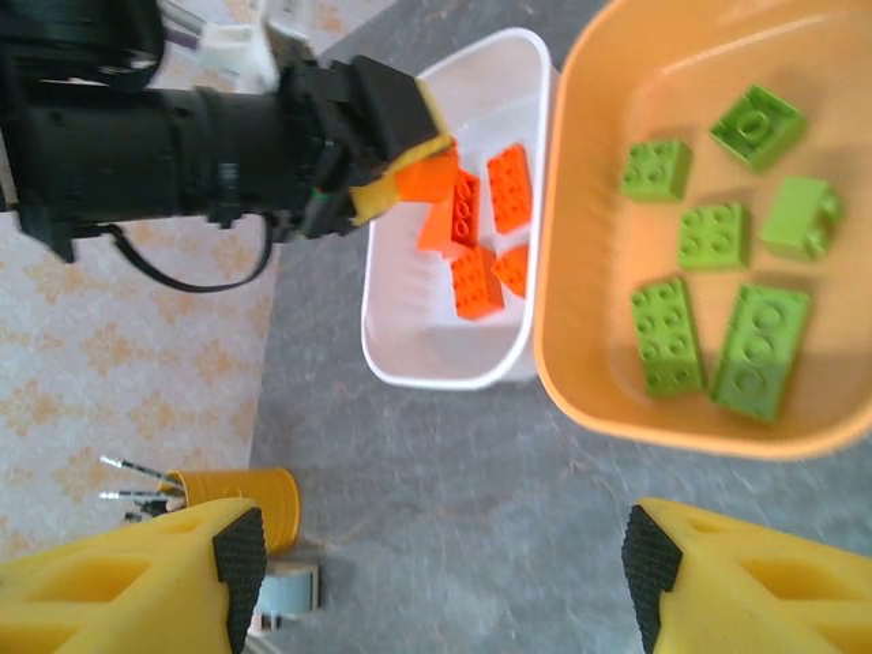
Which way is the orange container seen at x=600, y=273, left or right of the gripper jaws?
right

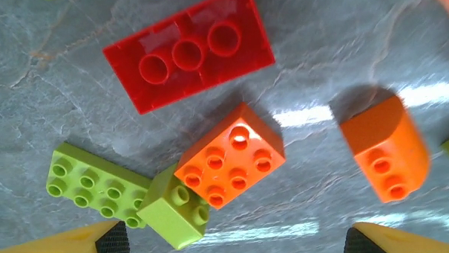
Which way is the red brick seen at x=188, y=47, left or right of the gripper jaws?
left

